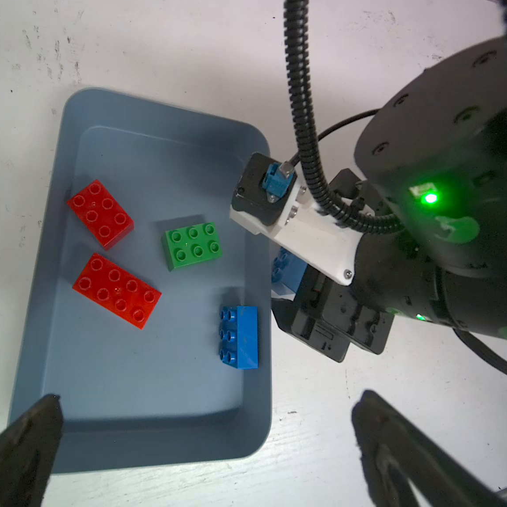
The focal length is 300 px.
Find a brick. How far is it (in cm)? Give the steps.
Position in the image: (115, 289)
Edge pixels: (83, 270), (152, 311)
Span in the image = √((152 - 83)² + (311 - 270)²) = 80 px
Physical span ≈ 6.4 cm
Depth = focal length × physical span / span in the image = 300 × 6.4 / 80 = 24.0 cm
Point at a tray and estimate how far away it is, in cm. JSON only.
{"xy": [159, 446], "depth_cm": 22.7}
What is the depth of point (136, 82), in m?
0.31
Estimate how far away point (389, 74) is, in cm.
43.0
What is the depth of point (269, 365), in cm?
24.5
